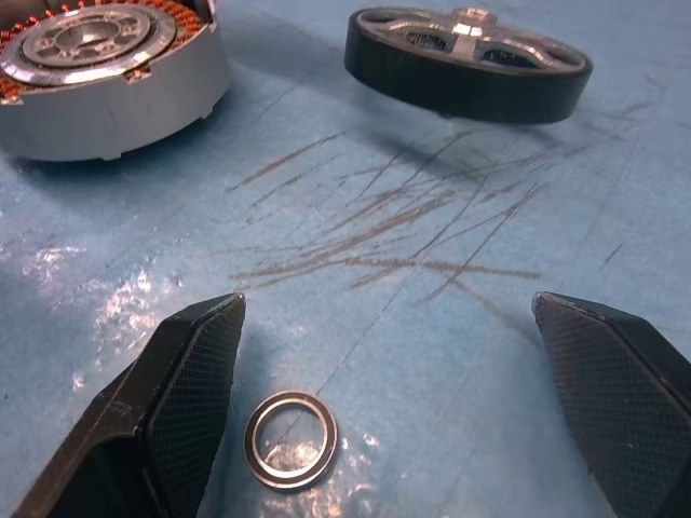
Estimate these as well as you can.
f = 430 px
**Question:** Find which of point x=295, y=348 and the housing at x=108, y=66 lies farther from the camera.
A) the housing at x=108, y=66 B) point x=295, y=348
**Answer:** A

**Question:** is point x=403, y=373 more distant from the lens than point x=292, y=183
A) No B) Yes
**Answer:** A

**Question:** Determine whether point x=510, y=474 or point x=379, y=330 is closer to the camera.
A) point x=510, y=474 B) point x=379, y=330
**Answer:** A

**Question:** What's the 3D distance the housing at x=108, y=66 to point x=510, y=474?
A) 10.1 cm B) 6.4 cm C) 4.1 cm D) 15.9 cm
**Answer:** D

